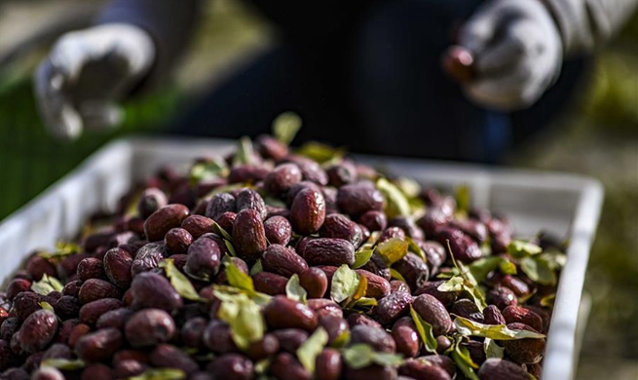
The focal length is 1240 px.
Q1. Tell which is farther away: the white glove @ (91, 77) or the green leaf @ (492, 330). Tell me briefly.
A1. The white glove, it's more distant.

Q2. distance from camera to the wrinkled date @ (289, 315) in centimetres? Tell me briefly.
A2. Estimated at 72.4 centimeters.

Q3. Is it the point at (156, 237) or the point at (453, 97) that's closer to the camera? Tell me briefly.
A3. The point at (156, 237) is in front.

